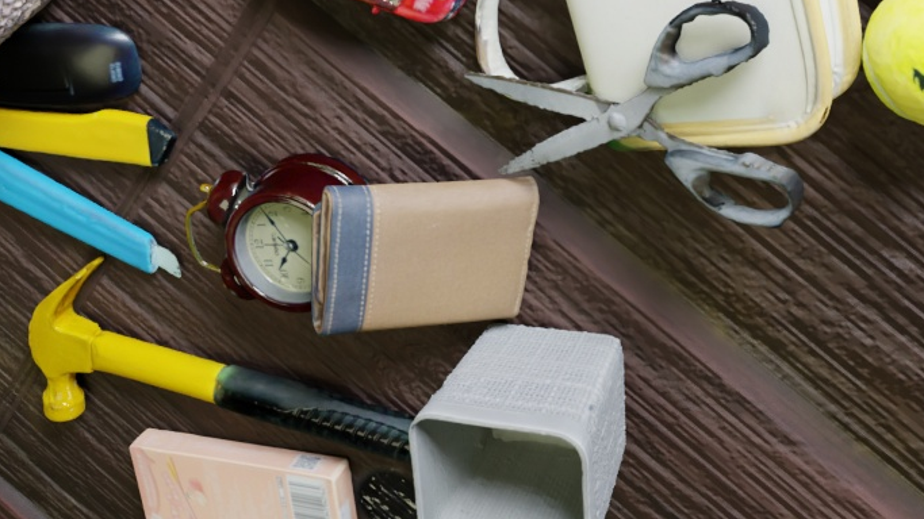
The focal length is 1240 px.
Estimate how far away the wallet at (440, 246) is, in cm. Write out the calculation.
Edge pixels: (313, 261), (530, 250)
Real size parallel to the image plane ≈ 11.5 cm
Apparent size = sqrt((530 - 313)^2 + (261 - 250)^2) = 217 px
Distance = focal length * real size / apparent size = 1240 * 11.5 / 217 = 65.7 cm
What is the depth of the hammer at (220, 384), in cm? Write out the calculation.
Edge pixels: (44, 379), (410, 420)
Real size parallel to the image plane ≈ 23.7 cm
Apparent size = sqrt((410 - 44)^2 + (420 - 379)^2) = 368 px
Distance = focal length * real size / apparent size = 1240 * 23.7 / 368 = 79.9 cm
